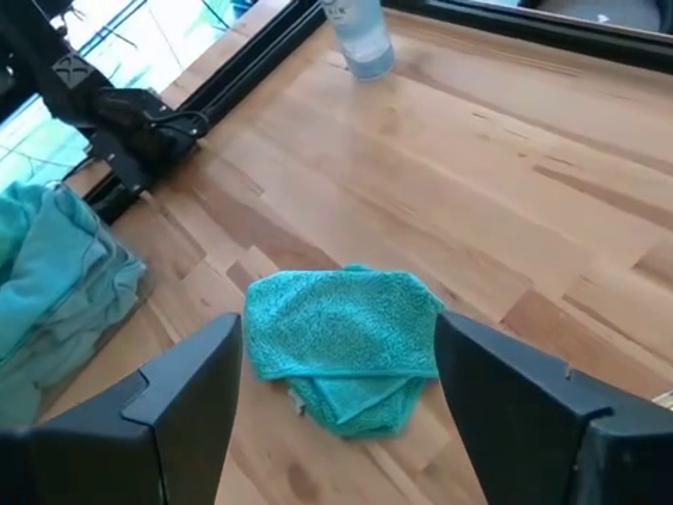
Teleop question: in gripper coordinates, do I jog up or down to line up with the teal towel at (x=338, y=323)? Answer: Down.
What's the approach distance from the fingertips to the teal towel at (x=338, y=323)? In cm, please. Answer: 24.2 centimeters.
